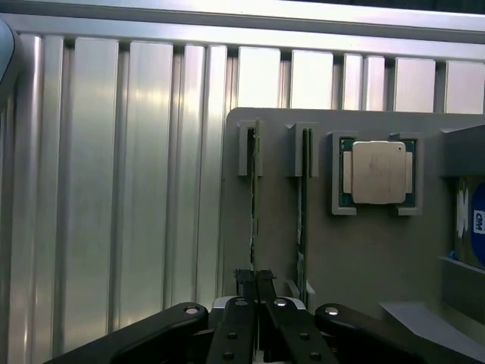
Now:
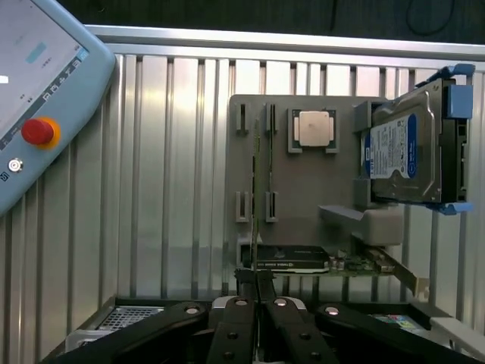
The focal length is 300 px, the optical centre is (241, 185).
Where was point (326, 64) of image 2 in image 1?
[395, 57]
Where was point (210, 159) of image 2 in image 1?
[192, 220]
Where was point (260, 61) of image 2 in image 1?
[281, 49]
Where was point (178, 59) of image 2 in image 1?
[138, 44]
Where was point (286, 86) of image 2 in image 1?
[326, 92]
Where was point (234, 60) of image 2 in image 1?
[236, 47]
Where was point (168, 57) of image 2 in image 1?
[121, 40]
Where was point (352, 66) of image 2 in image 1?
[438, 61]
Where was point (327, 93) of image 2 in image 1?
[396, 106]
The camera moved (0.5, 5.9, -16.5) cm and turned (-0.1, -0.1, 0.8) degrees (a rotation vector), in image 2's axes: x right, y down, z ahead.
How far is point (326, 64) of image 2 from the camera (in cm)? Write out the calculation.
In image 1: (395, 57)
Lens distortion: small
Corrected for the turn = (395, 57) rotated by (0.1, 0.1, -0.8) degrees = (394, 54)
Shift in x = 394 - 326 = 68 px
Pixels from centre = 394 - 241 = 153 px
Depth = (focal length * move right - pixels from centre * move ahead) / shift = (300 * 0.5 - 153 * (-16.5)) / 68 = (150 - (-2524.5)) / 68 = 2674.5 / 68 = 39.3 cm
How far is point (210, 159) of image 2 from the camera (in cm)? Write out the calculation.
In image 1: (192, 220)
Lens distortion: small
Corrected for the turn = (192, 220) rotated by (0.1, 0.1, -0.8) degrees = (193, 220)
Shift in y = 220 - 159 = 61 px
Pixels from centre = 220 - 185 = 35 px
Depth = (focal length * move down - pixels from centre * move ahead) / shift = (300 * 5.9 - 35 * (-16.5)) / 61 = (1770 - (-577.5)) / 61 = 2347.5 / 61 = 38.5 cm
